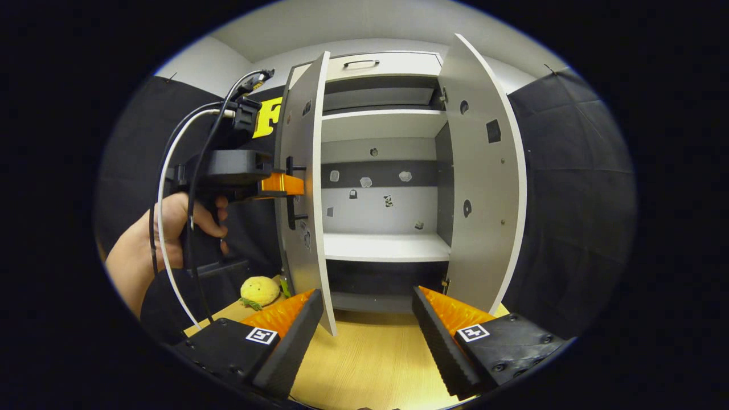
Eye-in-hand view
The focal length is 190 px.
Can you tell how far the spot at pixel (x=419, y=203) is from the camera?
From where the picture was taken, the spot at pixel (x=419, y=203) is about 70.2 cm away.
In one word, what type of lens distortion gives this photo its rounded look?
Fisheye
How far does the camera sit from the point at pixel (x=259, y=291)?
From where the picture was taken, the point at pixel (x=259, y=291) is about 60.5 cm away.
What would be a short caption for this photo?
Grippers at an open grey cabinet
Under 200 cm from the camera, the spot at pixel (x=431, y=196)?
Yes.
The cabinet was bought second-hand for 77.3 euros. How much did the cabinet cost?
The cabinet cost 77.3 euros.
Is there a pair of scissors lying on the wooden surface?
No, there are no scissors to be seen on the wooden surface.
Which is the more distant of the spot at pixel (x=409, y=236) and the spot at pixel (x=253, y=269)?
In terms of distance to the camera, between the spot at pixel (x=409, y=236) and the spot at pixel (x=253, y=269) the larger belongs to the spot at pixel (x=253, y=269).
